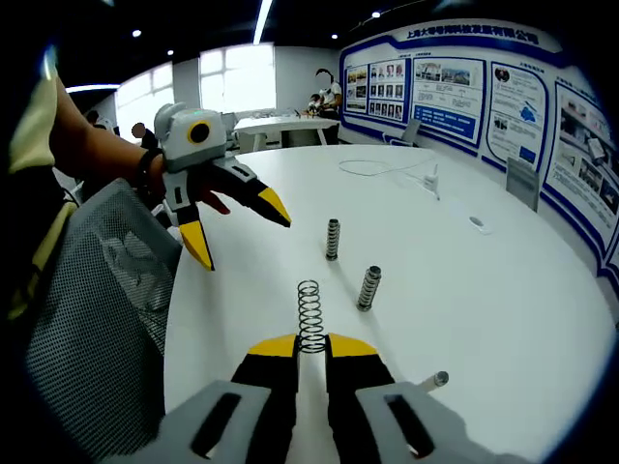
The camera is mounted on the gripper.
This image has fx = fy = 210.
Input: What distance separates the point at (175, 96) from the point at (222, 305)? Measure in centimeters.
Output: ~512.8 centimetres
Input: quick q: the point at (461, 101) farther from cam than the point at (222, 305)?
Output: Yes
Input: Range to the point at (175, 96)? Measure in centimeters.
Output: ~287.1 centimetres
Input: Give me the depth of the point at (461, 196). Measure in centimeters.
Output: ~47.3 centimetres
Input: Of the point at (457, 93) and the point at (462, 289), which one is farther from the camera?
Output: The point at (457, 93)
Input: How far is the point at (174, 149) from the point at (461, 196)? Measure in centimeters.
Output: ~65.5 centimetres
Input: Compute the depth of the point at (174, 149) in camera coordinates. Measure in centimeters.
Output: ~14.6 centimetres
